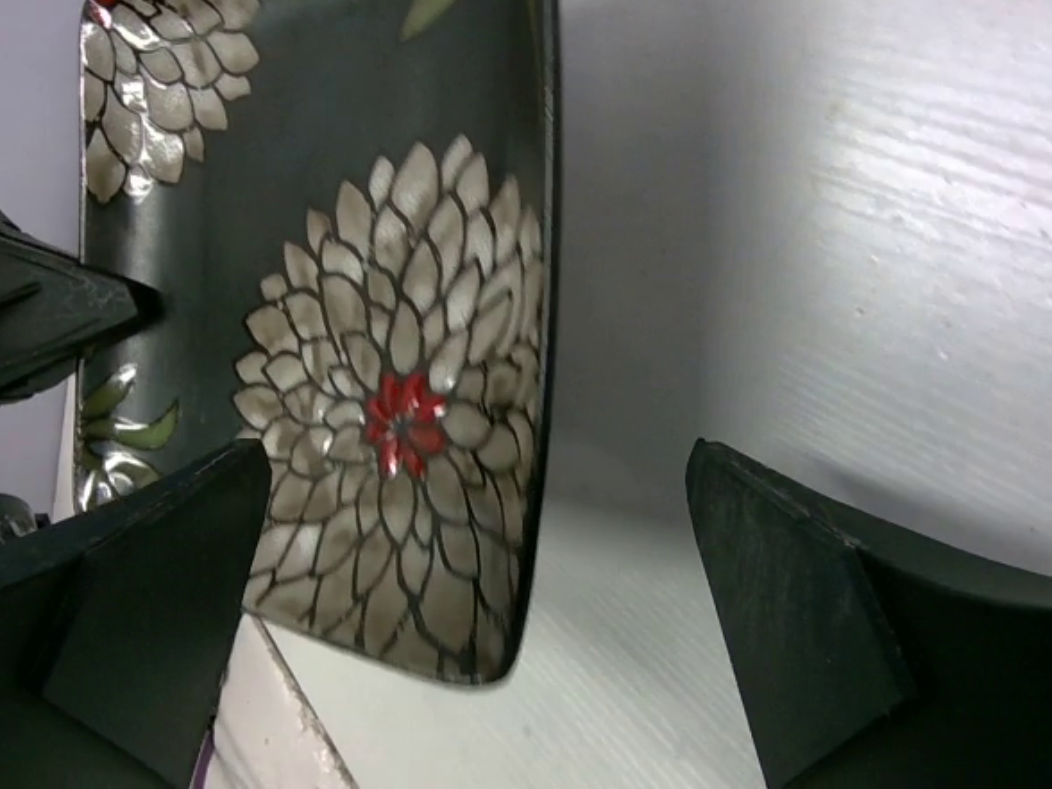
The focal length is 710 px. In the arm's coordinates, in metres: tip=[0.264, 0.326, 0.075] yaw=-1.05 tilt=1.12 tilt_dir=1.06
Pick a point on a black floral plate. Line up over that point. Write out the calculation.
Black floral plate: at (319, 110)
Spot straight below the gripper: (477, 455)
Error right in the image ≈ -0.058 m
Error up in the image ≈ 0.090 m
Image right, in the arm's axes = (cos(yaw), sin(yaw)) = (cos(-1.05), sin(-1.05)) = (0.498, -0.867)
Image up, in the arm's axes = (-sin(yaw), cos(yaw)) = (0.867, 0.498)
Move = error right × image right + error up × image up = -0.058 × (0.498, -0.867) + 0.090 × (0.867, 0.498) = (0.049, 0.095) m
Goal = tip + move = (0.264, 0.326) + (0.049, 0.095) = (0.313, 0.421) m
Distance to move = √(0.049² + 0.095²) = 0.107 m
Lined up before moving (within 0.02 m)? 0.107 ≥ 0.02, so no
